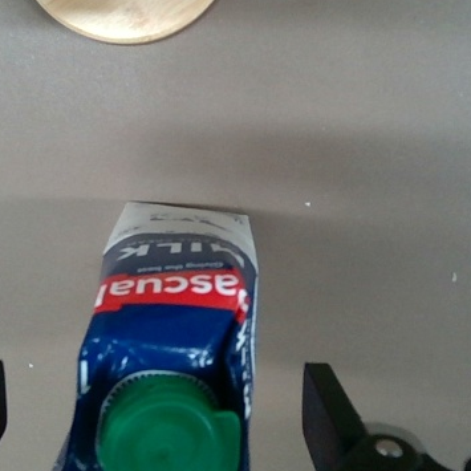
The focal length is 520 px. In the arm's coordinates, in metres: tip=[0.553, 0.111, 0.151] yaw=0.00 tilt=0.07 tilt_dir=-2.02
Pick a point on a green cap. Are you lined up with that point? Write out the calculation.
Green cap: pixel (162, 450)
Going straight down, the gripper lands at: (153, 393)
Gap right in the image ≈ 0.006 m
Gap up in the image ≈ 0.009 m, ignoring height (the point only appears below the landing spot because of the viewpoint)
Image right, in the arm's axes = (cos(yaw), sin(yaw)) = (cos(0.00), sin(0.00)) = (1.000, 0.000)
Image up, in the arm's axes = (-sin(yaw), cos(yaw)) = (0.000, 1.000)
Move = gap right × image right + gap up × image up = 0.006 × (1.000, 0.000) + 0.009 × (0.000, 1.000) = (0.006, 0.009) m
New position = tip + move = (0.553, 0.111) + (0.006, 0.009) = (0.559, 0.120) m
Length of the move = √(0.006² + 0.009²) = 0.011 m
Lined up (within 0.02 m)? 0.011 < 0.02, so yes
